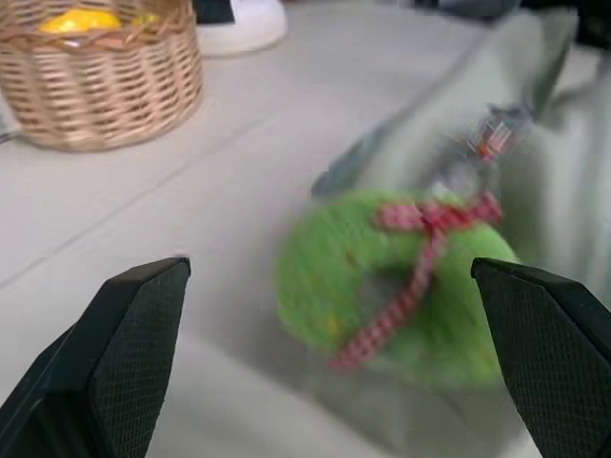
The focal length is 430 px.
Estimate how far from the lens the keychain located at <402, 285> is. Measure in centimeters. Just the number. 12.0
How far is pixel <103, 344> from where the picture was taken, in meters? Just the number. 0.061
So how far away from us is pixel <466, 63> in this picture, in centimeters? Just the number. 18.7
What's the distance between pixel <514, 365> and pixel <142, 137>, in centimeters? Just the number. 37.1
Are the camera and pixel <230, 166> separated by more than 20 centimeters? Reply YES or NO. YES
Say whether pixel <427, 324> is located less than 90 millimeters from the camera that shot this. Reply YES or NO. NO
